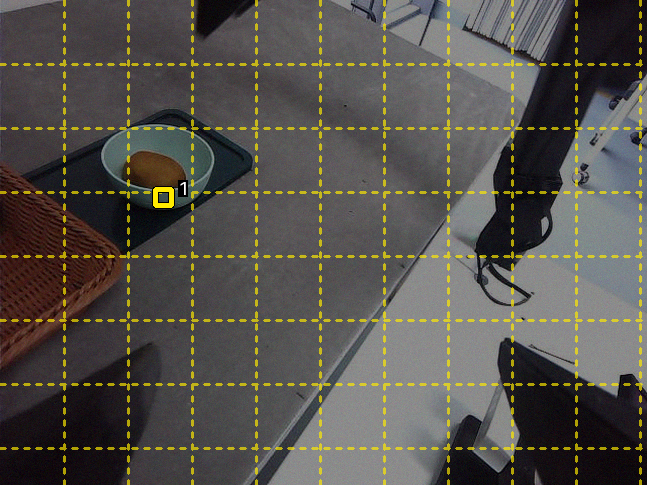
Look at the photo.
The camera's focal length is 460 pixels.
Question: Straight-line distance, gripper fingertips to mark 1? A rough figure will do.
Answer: 43 centimeters

